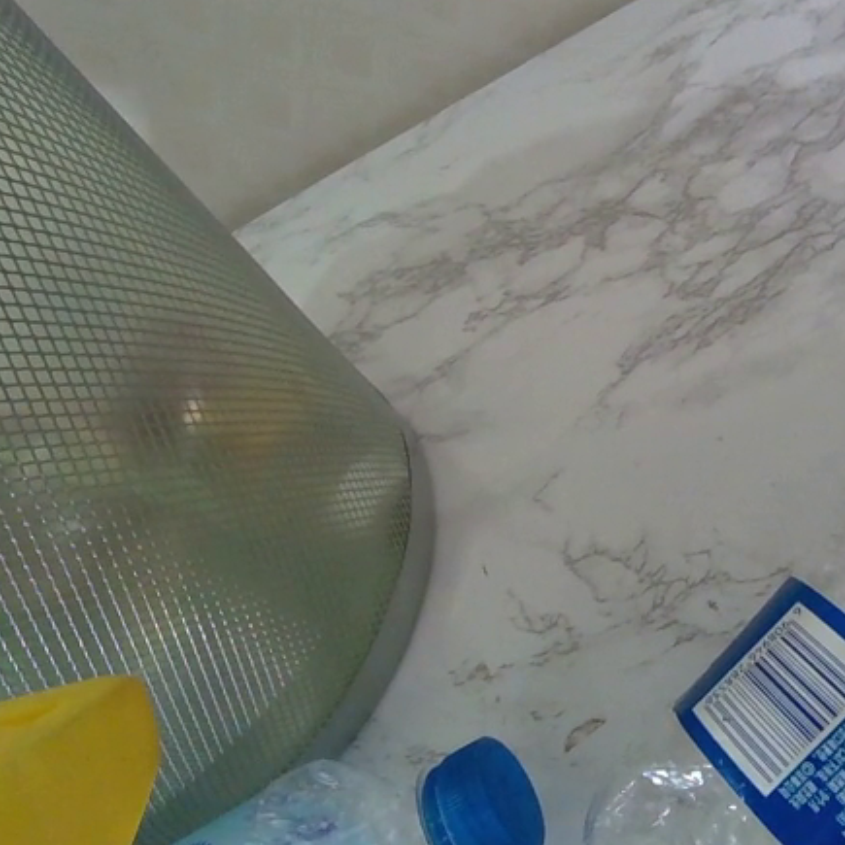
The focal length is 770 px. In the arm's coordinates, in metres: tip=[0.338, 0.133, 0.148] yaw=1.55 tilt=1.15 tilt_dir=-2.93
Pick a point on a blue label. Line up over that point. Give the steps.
Blue label: at (795, 713)
Going straight down, the gripper lands at: (727, 837)
Error right in the image ≈ 0.018 m
Error up in the image ≈ 0.019 m
Image right, in the arm's axes = (cos(yaw), sin(yaw)) = (cos(1.55), sin(1.55)) = (0.021, 1.000)
Image up, in the arm's axes = (-sin(yaw), cos(yaw)) = (-1.000, 0.021)
Move = error right · image right + error up · image up = 0.018 · (0.021, 1.000) + 0.019 · (-1.000, 0.021) = (-0.019, 0.018) m
Goal = tip + move = (0.338, 0.133) + (-0.019, 0.018) = (0.319, 0.151) m
Distance to move = √((-0.019)² + 0.018²) = 0.026 m
Lined up before the move (within 0.02 m)? 0.026 ≥ 0.02, so no
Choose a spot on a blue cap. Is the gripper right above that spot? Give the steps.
Blue cap: at (480, 811)
Going straight down, the gripper lands at: (727, 837)
Error right in the image ≈ -0.062 m
Error up in the image ≈ 0.012 m
Image right, in the arm's axes = (cos(yaw), sin(yaw)) = (cos(1.55), sin(1.55)) = (0.021, 1.000)
Image up, in the arm's axes = (-sin(yaw), cos(yaw)) = (-1.000, 0.021)
Move = error right · image right + error up · image up = -0.062 · (0.021, 1.000) + 0.012 · (-1.000, 0.021) = (-0.013, -0.062) m
Goal = tip + move = (0.338, 0.133) + (-0.013, -0.062) = (0.325, 0.071) m
Distance to move = √((-0.013)² + (-0.062)²) = 0.063 m
Lined up (within 0.02 m)? 0.063 ≥ 0.02, so no
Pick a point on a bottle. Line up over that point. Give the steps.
Bottle: at (325, 828)
Going straight down, the gripper lands at: (727, 837)
Error right in the image ≈ -0.105 m
Error up in the image ≈ 0.010 m
Image right, in the arm's axes = (cos(yaw), sin(yaw)) = (cos(1.55), sin(1.55)) = (0.021, 1.000)
Image up, in the arm's axes = (-sin(yaw), cos(yaw)) = (-1.000, 0.021)
Move = error right · image right + error up · image up = -0.105 · (0.021, 1.000) + 0.010 · (-1.000, 0.021) = (-0.012, -0.105) m
Goal = tip + move = (0.338, 0.133) + (-0.012, -0.105) = (0.326, 0.028) m
Distance to move = √((-0.012)² + (-0.105)²) = 0.106 m
Lined up before the move (within 0.02 m)? 0.106 ≥ 0.02, so no
